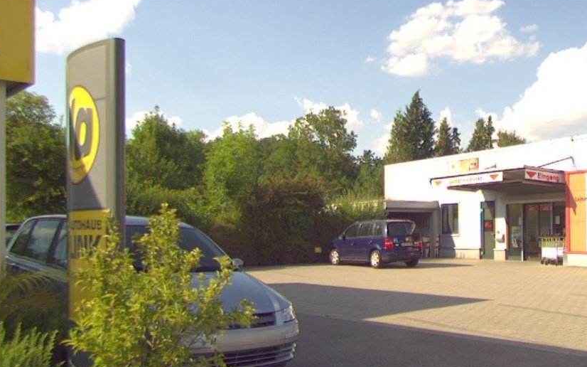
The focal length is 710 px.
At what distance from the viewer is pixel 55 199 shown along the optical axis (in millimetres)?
28604

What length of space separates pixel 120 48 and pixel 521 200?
24.7m

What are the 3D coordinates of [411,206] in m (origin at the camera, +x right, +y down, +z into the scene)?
(5.40, 1.02, 31.60)

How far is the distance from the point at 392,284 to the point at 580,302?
5.59 meters

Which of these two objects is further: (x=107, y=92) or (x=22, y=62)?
(x=22, y=62)

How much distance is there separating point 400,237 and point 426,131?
109 feet

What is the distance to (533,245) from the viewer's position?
29.0m

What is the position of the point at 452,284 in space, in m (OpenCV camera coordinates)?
(3.85, 2.35, 16.61)

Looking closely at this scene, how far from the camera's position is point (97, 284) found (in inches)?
162

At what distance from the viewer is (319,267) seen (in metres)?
24.2

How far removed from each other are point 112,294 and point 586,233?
21.5 meters

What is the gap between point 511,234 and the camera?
2832 centimetres

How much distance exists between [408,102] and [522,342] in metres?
48.7

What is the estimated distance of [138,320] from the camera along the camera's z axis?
13.2 feet

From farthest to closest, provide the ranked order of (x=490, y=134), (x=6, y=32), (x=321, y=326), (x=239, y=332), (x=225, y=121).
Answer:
(x=490, y=134)
(x=225, y=121)
(x=321, y=326)
(x=6, y=32)
(x=239, y=332)

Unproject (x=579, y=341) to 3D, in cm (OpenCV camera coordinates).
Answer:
(369, 194, 863)

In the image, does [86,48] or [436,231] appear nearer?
[86,48]

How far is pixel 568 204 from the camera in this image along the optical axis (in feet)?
76.4

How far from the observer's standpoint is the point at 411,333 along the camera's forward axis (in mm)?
9428

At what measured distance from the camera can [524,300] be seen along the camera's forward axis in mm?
12968

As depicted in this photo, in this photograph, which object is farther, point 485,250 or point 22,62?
point 485,250

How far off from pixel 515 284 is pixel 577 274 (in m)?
3.33

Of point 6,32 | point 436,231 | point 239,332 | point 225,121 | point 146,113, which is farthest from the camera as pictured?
point 146,113
